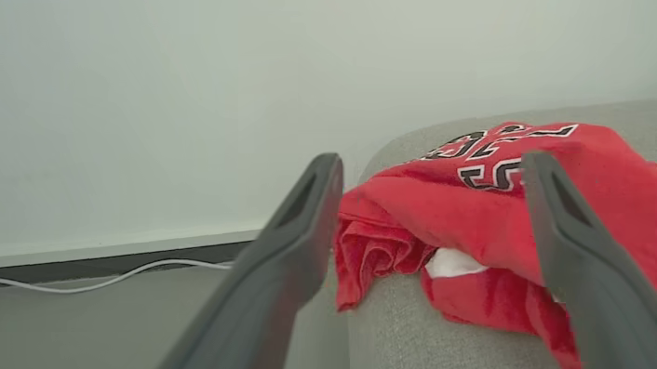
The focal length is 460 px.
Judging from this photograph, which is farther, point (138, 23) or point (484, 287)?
point (138, 23)

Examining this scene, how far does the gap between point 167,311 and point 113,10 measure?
0.41 metres

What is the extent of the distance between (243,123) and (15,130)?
0.904 ft

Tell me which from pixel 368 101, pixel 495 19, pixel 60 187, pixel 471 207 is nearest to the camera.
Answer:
pixel 471 207

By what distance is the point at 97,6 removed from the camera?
1.745ft

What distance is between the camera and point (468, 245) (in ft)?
0.74

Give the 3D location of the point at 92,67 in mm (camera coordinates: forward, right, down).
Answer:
(580, -272, -139)

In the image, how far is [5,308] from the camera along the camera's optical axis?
29.91 inches

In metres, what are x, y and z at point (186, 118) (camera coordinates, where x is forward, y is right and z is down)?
(0.621, -0.177, -0.086)

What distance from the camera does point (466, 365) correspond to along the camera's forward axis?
248 mm

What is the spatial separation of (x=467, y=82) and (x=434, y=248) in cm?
35.7

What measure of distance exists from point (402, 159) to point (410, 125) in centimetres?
21.5

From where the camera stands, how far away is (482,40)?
0.53 m

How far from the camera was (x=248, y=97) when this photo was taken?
0.60 meters

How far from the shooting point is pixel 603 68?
0.54 meters

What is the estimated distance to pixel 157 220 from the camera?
730mm

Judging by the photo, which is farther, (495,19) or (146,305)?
(146,305)

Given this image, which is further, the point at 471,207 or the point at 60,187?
the point at 60,187

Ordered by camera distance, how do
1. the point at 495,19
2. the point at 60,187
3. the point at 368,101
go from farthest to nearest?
the point at 60,187 > the point at 368,101 > the point at 495,19

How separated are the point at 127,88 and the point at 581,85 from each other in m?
0.58

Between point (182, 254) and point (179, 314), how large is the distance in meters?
0.09

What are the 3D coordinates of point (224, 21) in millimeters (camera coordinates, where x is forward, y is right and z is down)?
(538, -117, -187)

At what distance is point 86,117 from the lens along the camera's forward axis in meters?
0.62
